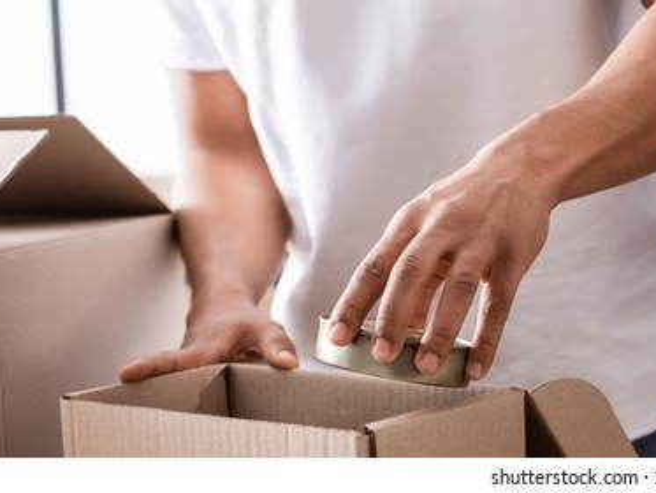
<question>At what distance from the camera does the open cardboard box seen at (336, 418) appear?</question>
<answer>About 1.214 m.</answer>
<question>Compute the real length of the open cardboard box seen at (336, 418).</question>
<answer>About 0.291 m.</answer>
